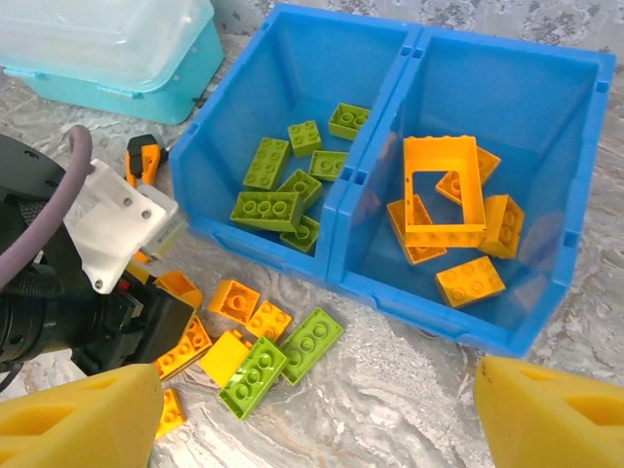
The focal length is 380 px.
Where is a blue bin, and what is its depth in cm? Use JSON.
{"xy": [531, 99], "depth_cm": 34.3}
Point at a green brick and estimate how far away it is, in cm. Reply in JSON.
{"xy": [263, 365], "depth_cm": 32.4}
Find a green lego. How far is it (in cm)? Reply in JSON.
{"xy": [304, 136], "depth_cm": 41.7}
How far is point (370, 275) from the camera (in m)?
0.357
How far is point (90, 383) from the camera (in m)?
0.079
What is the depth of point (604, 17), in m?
0.393
